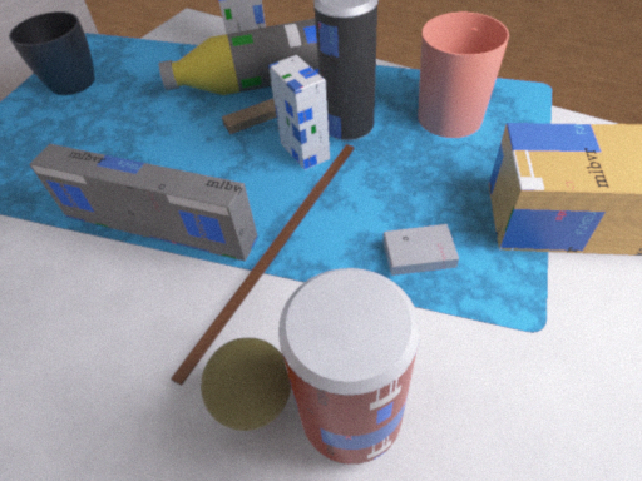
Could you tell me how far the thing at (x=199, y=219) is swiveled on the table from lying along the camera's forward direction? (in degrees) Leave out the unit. 67
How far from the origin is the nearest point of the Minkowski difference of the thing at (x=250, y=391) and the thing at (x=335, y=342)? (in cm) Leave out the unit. 0.5
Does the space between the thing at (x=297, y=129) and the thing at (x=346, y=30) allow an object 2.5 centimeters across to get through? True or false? False.
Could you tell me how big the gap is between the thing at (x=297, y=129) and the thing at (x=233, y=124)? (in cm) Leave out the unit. 4.0
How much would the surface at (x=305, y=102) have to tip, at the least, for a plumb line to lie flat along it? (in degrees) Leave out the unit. 0
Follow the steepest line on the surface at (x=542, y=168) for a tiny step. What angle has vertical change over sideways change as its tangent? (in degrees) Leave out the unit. 0
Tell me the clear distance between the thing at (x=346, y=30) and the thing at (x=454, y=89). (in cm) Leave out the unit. 4.2
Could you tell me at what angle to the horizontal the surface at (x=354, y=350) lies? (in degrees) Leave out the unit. 0
